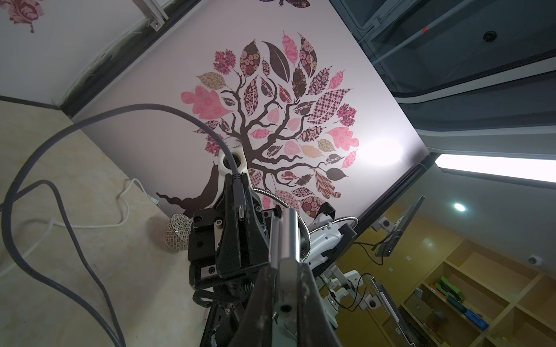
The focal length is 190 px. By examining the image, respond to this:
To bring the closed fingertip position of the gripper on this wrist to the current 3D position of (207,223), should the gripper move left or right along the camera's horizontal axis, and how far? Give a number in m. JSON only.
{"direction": "left", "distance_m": 0.075}

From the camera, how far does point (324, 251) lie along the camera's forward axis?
40.7 cm

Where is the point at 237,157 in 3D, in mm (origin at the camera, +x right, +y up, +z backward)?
(-56, 12, -254)

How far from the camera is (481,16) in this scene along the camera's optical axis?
1954 millimetres

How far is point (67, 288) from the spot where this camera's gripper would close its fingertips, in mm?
442

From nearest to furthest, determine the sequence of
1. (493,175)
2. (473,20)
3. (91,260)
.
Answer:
(91,260) < (493,175) < (473,20)

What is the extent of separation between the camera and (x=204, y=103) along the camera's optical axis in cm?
72.2

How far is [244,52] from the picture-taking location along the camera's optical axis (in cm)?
72.3

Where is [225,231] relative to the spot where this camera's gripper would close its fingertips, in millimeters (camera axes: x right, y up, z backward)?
(-44, 1, -61)

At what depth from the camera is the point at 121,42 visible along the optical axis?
2.083ft

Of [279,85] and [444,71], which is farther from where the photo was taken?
[444,71]

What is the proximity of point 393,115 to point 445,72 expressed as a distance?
2.577 m

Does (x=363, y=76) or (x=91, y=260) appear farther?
(x=363, y=76)

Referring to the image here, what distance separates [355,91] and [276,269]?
0.834 m

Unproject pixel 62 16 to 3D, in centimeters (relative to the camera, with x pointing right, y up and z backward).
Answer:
(-53.6, 34.5, -47.5)

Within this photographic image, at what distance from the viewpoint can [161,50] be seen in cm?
68.7

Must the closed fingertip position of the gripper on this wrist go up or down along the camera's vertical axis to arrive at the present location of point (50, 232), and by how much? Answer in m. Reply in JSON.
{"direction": "down", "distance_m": 0.063}

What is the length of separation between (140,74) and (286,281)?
2.814 feet

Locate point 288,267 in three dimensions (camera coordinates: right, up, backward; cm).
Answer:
(0.3, -3.9, -8.1)

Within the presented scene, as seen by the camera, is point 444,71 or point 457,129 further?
point 444,71

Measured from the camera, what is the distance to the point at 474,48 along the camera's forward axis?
2.143 metres

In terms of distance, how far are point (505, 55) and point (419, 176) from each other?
7.618ft

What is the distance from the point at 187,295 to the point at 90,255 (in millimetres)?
239

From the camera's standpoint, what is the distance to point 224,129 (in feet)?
2.425

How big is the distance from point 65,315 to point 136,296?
0.116 meters

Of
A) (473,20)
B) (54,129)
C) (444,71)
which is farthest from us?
(444,71)

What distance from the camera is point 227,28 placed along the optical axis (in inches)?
27.89
